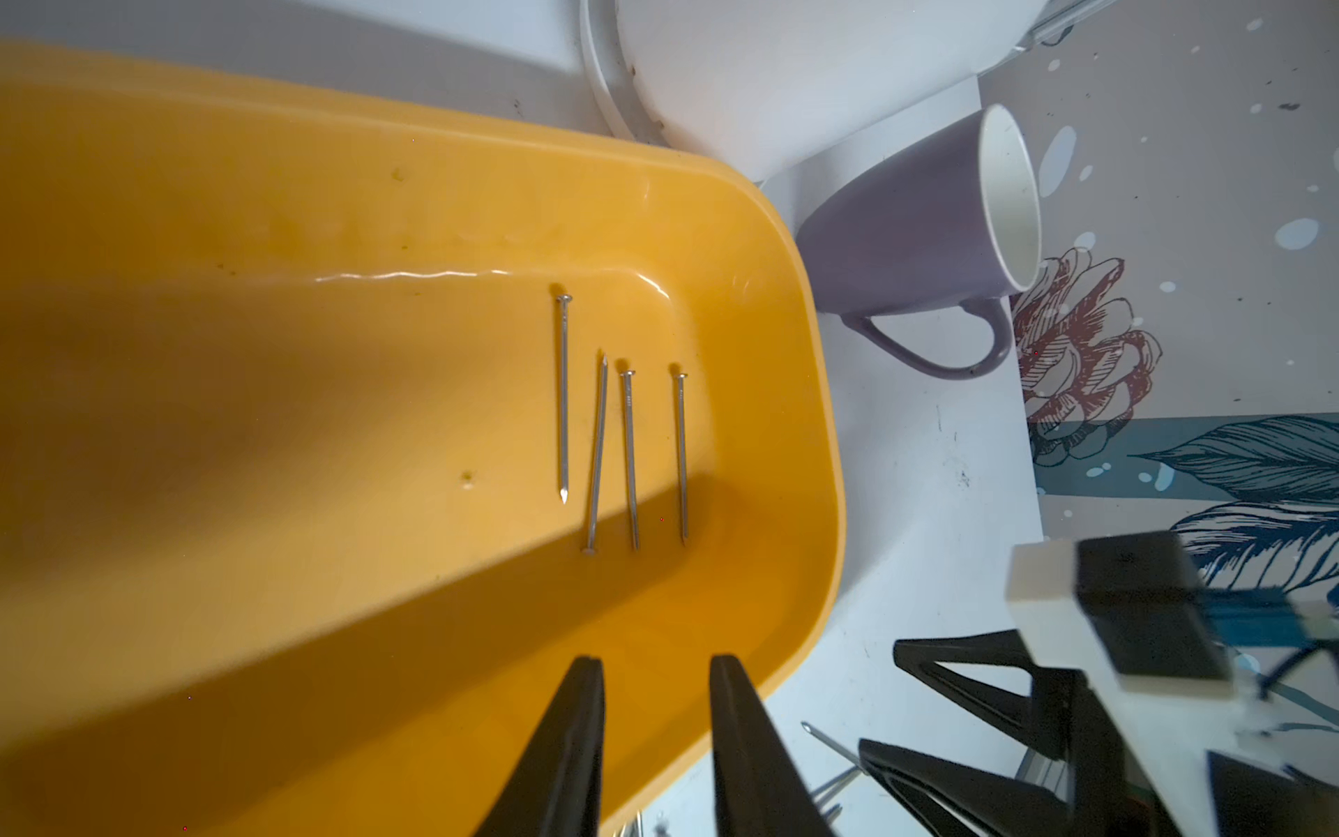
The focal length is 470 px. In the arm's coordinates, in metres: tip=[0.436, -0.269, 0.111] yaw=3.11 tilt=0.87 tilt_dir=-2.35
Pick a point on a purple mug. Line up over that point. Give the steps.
Purple mug: at (905, 240)
Spot straight below the gripper: (502, 590)
Offset right in the image ≈ 0.162 m
Offset up in the image ≈ 0.141 m
Image right, in the arm's axes = (cos(yaw), sin(yaw)) = (cos(3.11), sin(3.11)) = (-1.000, 0.032)
Image up, in the arm's axes = (-sin(yaw), cos(yaw)) = (-0.032, -1.000)
Move = offset right × image right + offset up × image up = 0.162 × (-1.000, 0.032) + 0.141 × (-0.032, -1.000) = (-0.167, -0.136) m
Goal = tip + move = (0.436, -0.269) + (-0.167, -0.136) = (0.269, -0.405) m
Length of the move = √((-0.167)² + (-0.136)²) = 0.215 m
Lined up already (within 0.02 m)? 0.215 ≥ 0.02, so no
